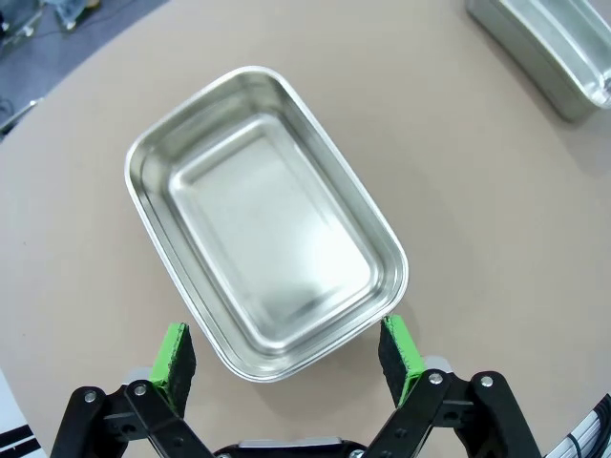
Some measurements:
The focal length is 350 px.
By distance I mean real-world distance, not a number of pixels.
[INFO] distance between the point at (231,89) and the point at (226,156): 5.6 cm.
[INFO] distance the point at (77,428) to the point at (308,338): 19.5 cm.
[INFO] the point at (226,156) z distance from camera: 26.9 cm.
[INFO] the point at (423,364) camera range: 10.4 cm.
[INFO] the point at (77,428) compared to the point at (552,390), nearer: The point at (77,428).
